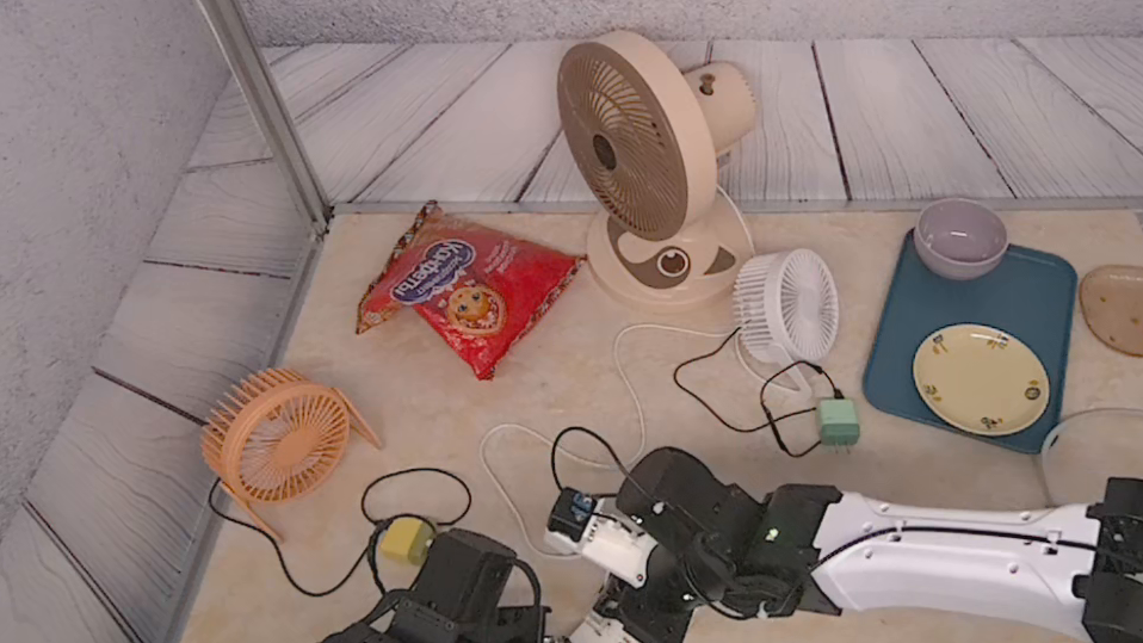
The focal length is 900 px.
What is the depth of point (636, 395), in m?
1.04
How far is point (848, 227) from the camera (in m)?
1.23
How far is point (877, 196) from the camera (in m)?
1.27
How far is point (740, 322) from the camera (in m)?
1.02
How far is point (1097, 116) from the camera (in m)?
1.17
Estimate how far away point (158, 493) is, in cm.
90.9
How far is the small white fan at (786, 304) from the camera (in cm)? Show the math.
Opposite edges: (751, 356), (821, 252)
True size ≈ 14.8 cm
Size in the image = sqrt((821 - 751)^2 + (356 - 252)^2) = 125 px
Depth = focal length * true size / size in the image = 900 * 14.8 / 125 = 106.6 cm
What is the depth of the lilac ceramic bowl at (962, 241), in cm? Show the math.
Opposite edges: (915, 241), (1009, 241)
True size ≈ 11.4 cm
Size in the image = 1009 - 915 = 94 px
Depth = focal length * true size / size in the image = 900 * 11.4 / 94 = 109.1 cm
